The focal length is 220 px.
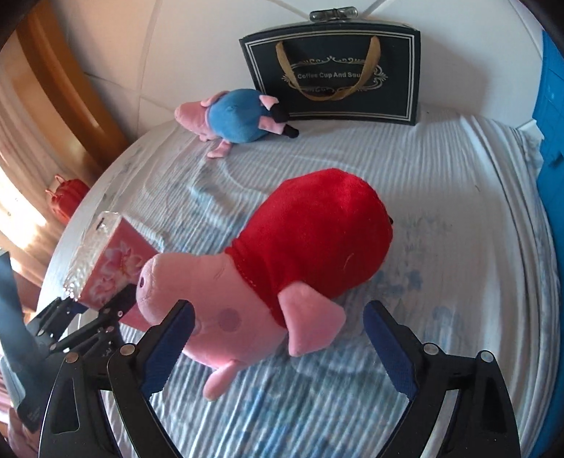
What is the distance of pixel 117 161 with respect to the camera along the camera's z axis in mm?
537

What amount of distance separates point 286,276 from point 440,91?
498 mm

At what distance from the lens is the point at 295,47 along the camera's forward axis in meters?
0.256

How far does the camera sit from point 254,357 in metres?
0.140

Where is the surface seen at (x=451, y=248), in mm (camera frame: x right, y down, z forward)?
(183, 19, 190)

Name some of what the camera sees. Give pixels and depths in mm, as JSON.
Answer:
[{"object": "striped white cloth", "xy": [447, 193], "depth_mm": 226}]

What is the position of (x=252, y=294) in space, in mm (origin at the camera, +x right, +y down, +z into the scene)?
(-18, 41, 137)

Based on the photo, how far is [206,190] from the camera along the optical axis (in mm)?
317

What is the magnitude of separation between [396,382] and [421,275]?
15.3 cm

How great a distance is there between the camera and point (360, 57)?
0.803 ft

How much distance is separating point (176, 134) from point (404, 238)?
53.8cm

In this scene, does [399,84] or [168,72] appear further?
[168,72]

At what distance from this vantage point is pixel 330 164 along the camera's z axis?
11.61 inches

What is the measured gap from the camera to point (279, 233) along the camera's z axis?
140 mm

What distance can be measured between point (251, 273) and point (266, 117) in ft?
0.870

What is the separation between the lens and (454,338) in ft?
0.464
